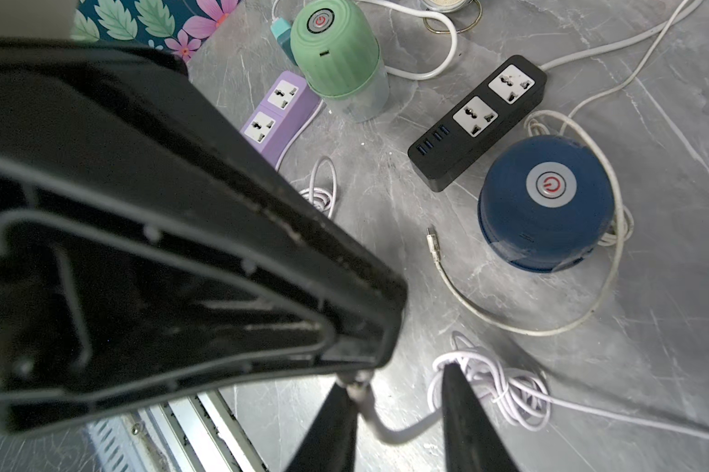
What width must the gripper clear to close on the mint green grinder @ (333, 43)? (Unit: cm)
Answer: ~8.1 cm
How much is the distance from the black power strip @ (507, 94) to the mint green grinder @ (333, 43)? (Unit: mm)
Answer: ~180 mm
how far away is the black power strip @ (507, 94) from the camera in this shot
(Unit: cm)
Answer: ~31.8 cm
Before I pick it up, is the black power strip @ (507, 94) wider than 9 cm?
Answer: no
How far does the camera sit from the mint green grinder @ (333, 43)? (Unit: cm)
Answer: ~29.0 cm
